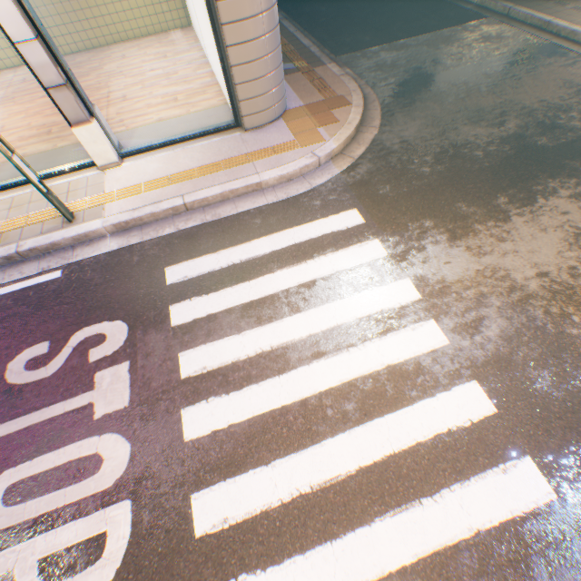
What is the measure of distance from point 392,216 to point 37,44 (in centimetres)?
576

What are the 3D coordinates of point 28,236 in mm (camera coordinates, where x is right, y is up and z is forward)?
(-4385, 904, 4863)

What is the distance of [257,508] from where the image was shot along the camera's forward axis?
8.96ft

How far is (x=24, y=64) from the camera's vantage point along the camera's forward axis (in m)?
9.43

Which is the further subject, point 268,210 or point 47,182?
point 47,182

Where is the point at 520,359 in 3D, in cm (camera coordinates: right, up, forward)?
(256, -77, 323)

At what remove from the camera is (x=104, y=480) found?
9.78 feet

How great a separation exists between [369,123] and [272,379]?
5585mm

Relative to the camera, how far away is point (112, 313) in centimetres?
410

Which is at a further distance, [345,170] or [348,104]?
[348,104]

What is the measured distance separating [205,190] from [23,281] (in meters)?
3.23

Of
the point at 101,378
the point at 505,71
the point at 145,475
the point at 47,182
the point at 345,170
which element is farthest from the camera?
the point at 505,71

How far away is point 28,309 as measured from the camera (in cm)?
429

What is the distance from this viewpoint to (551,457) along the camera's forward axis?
8.95ft

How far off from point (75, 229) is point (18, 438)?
3150mm

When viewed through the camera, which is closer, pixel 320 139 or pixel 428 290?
pixel 428 290

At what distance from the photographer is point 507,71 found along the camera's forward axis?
6.75 m

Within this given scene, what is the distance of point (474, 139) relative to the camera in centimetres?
548

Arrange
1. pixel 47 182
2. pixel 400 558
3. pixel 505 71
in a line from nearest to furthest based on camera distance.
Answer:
pixel 400 558 → pixel 47 182 → pixel 505 71

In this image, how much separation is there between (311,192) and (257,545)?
475 cm

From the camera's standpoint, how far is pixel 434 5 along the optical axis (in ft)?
31.3

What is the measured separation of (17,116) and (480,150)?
35.8 feet

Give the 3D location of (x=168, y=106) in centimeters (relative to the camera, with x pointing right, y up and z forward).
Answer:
(-294, 442, 699)
